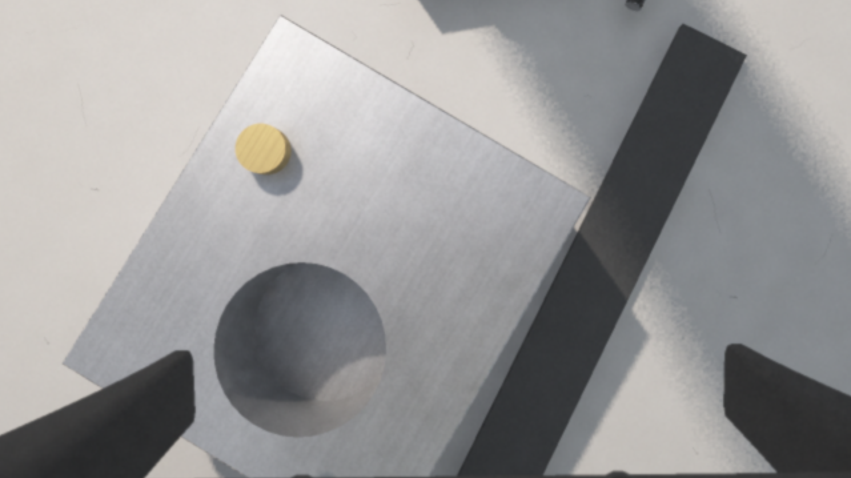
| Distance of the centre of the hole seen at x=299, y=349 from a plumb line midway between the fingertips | 39 mm |
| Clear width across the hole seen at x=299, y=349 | 43 mm |
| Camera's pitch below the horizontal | 88° |
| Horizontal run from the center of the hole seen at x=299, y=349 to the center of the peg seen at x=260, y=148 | 51 mm |
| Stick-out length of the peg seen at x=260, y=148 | 7 mm |
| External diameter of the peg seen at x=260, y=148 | 12 mm |
